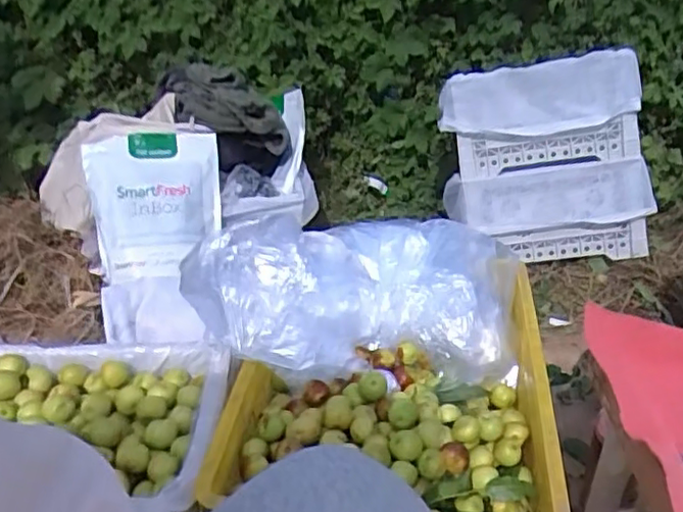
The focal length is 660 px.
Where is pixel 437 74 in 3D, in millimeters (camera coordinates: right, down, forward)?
(287, -540, 1944)

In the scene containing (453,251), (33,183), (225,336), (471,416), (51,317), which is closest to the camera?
(471,416)

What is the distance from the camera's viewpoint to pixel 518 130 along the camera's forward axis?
1.476 m

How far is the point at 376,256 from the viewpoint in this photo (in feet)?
3.308

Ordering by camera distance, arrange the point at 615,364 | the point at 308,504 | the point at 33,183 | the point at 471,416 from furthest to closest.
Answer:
the point at 33,183
the point at 471,416
the point at 615,364
the point at 308,504

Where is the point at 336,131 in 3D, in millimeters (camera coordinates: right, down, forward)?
(-15, -382, 2011)

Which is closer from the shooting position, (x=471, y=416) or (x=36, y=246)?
(x=471, y=416)

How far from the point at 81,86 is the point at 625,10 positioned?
1.576 meters

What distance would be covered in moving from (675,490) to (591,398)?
70.9 centimetres

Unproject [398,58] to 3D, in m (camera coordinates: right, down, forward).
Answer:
(0.161, -0.555, 1.837)

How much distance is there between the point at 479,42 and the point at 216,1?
2.613 feet

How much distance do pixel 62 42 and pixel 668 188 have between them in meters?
1.805

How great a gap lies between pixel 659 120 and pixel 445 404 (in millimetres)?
1511

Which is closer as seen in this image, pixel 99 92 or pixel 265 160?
pixel 265 160

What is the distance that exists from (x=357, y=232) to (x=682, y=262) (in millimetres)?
885

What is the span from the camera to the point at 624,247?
4.952 ft

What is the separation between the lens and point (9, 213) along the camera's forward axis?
141.0 cm

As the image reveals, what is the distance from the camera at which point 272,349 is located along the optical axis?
83.1 centimetres

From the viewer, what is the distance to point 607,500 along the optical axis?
77.9cm

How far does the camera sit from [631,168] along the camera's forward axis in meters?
1.472

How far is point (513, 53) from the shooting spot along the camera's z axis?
1.935 metres

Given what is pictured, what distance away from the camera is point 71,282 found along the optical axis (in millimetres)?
1418

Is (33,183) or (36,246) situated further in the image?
(33,183)
